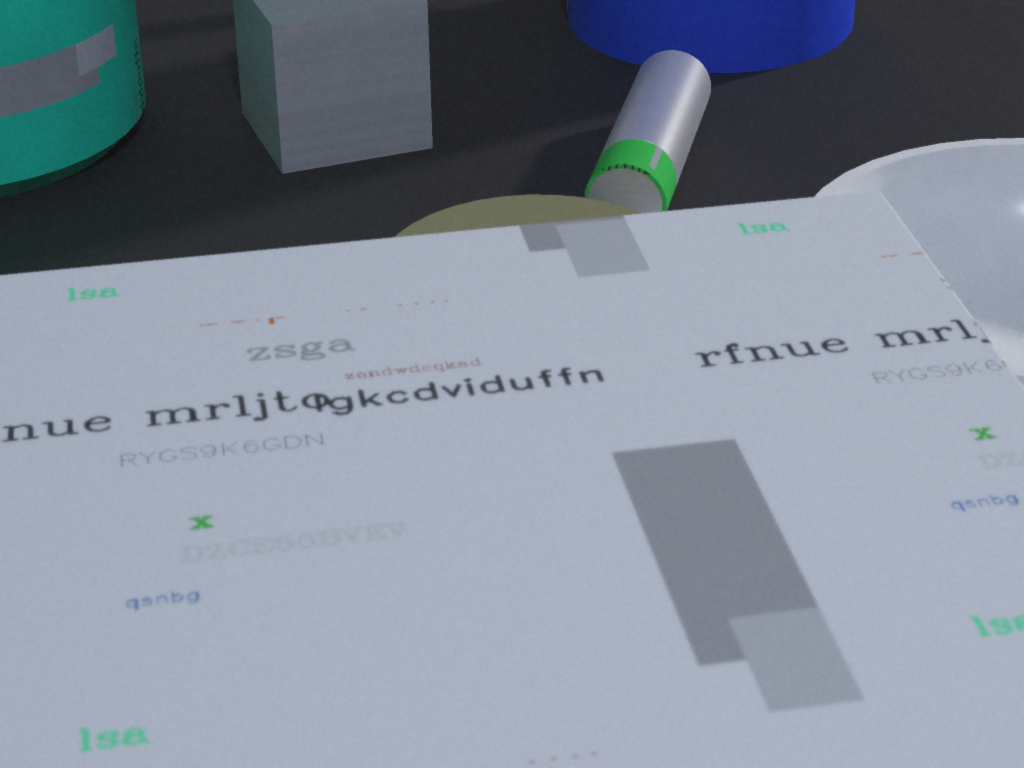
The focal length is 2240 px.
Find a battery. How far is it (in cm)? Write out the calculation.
Position in the image: (652, 134)
Endpoints: (617, 118), (690, 146)
Apparent span = √((690 − 617)² + (146 − 118)²) = 78 px
True span ≈ 1.8 cm
Depth = focal length × true span ÷ apparent span = 2240 × 1.8 ÷ 78 = 51.7 cm
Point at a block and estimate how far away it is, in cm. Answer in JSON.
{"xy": [334, 78], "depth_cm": 51.6}
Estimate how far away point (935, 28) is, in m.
0.594
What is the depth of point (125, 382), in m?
0.325
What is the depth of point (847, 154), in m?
0.528
